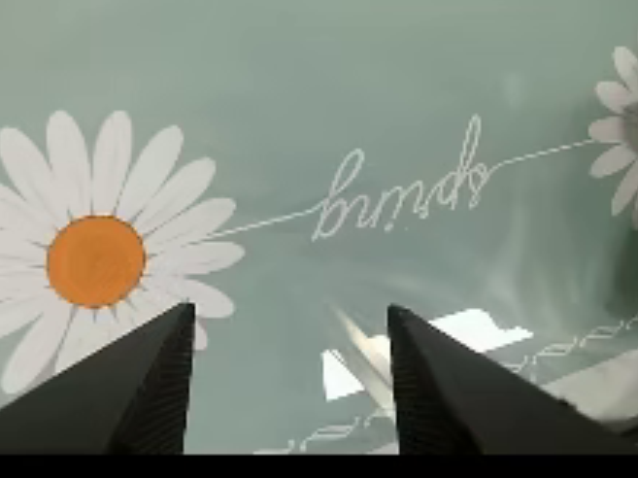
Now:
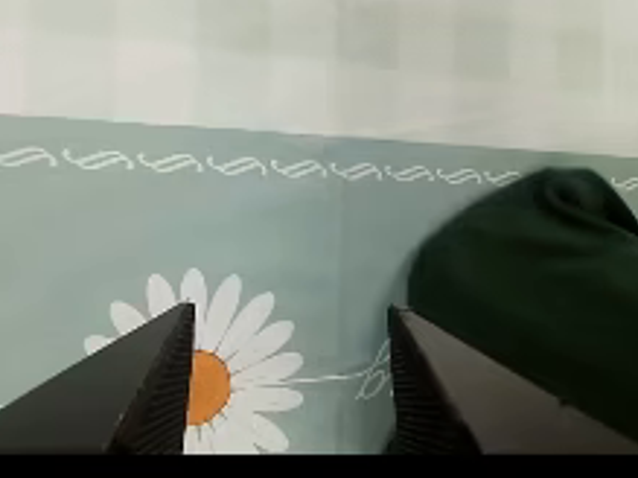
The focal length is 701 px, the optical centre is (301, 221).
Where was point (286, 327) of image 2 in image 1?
[205, 168]
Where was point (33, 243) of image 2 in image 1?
out of view
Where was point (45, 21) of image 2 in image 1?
out of view
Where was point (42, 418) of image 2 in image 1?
on the gripper
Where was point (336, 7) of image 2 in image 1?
out of view
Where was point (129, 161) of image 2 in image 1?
out of view
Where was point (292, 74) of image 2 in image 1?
out of view
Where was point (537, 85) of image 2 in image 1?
out of view
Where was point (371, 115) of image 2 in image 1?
out of view
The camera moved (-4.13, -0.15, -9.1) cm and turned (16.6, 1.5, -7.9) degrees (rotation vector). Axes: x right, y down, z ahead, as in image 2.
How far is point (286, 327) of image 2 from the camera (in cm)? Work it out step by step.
Match in image 1: (205, 168)
Lens distortion: small
Without the rotation = (205, 168) rotated by (-16.6, -1.5, 7.9) degrees = (178, 359)
Shift in x = 178 - 286 = -108 px
Pixels from centre = 178 - 301 = -123 px
Depth = (focal length · move right - pixels from centre · move ahead) / shift = (701 · (-4.13) - (-123) · (-9.1)) / (-108) = (-2895.13 - 1119.3) / (-108) = -4014.43 / (-108) = 37.2 cm
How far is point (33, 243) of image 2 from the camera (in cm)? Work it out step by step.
Match in image 1: out of view, so can't triangulate
Depth ≈ 31.8 cm
